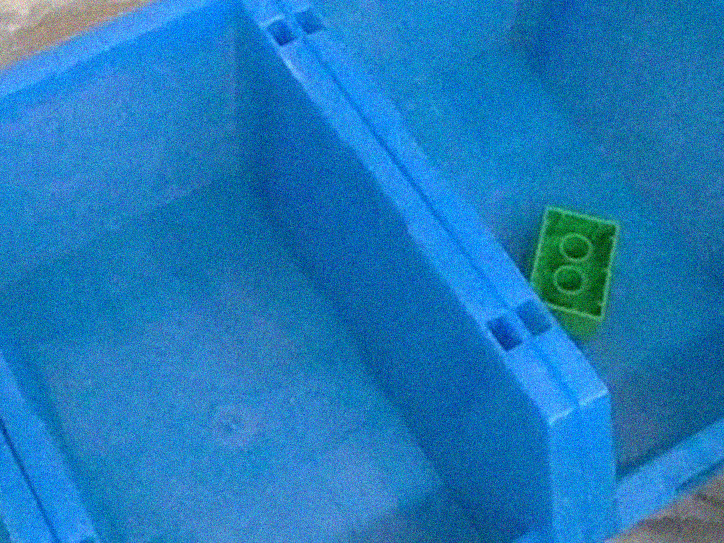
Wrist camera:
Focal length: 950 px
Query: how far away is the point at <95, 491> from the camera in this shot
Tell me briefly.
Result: That's 14.5 in.
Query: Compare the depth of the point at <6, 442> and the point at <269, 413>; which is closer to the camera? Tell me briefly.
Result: The nearer one is the point at <6, 442>.
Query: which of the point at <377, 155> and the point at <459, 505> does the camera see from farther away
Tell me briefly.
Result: The point at <459, 505>, I'd say.
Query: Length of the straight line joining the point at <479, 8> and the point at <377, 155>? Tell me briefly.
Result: That's roughly 6.4 in.
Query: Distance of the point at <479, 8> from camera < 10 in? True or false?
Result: false
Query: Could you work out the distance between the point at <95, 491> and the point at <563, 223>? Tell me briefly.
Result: ~9.0 in
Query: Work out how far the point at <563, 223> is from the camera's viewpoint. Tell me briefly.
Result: 16.9 in or so.
